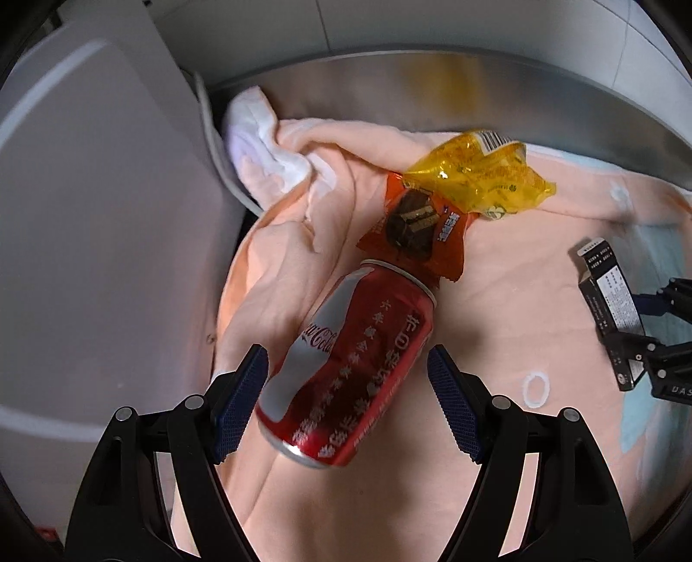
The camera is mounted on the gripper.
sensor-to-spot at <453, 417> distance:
0.080m.
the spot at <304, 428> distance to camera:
0.106m.
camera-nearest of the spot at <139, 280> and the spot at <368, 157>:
The spot at <139, 280>.
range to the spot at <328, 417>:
0.108m.
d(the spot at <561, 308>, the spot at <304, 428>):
0.201m.
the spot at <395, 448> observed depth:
0.146m.
